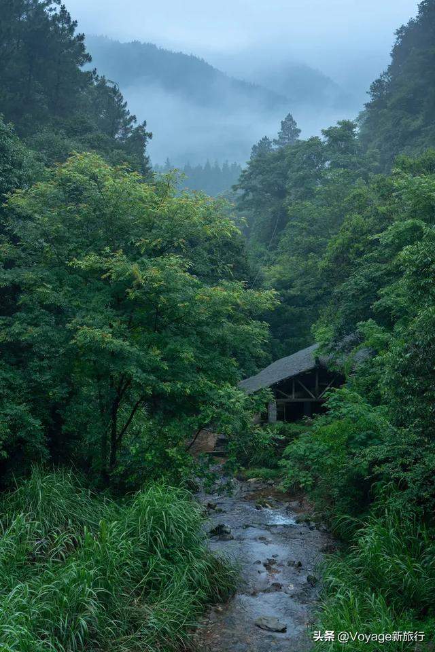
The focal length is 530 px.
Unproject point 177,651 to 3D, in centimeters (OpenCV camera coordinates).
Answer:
(-61, 489, 789)

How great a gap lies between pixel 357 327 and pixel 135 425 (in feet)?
31.7

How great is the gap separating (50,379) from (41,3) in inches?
1333

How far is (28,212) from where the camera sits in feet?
40.2

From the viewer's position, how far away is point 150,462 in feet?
37.0

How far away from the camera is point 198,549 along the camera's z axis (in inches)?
394

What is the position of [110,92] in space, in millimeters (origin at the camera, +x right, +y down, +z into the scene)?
(-8616, -18846, 42312)

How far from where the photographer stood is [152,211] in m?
12.0

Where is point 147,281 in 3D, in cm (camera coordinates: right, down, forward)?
(-147, -93, 1102)

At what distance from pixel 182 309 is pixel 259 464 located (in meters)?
11.4

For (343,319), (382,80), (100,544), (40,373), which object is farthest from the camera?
(382,80)

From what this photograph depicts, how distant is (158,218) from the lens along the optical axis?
12.6 m

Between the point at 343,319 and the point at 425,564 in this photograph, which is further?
the point at 343,319

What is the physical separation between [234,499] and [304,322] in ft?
61.5

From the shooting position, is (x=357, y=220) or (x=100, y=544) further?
(x=357, y=220)

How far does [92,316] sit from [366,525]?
7.09 meters

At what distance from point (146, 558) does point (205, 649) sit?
1778 mm

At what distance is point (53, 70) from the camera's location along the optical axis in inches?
1390

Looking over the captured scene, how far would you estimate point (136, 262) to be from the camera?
11703 millimetres

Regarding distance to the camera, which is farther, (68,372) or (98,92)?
(98,92)

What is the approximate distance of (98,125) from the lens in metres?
40.3

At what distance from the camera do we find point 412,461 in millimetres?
9453

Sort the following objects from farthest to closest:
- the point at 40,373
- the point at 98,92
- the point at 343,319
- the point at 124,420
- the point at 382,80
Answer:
the point at 382,80 > the point at 98,92 > the point at 343,319 > the point at 124,420 > the point at 40,373
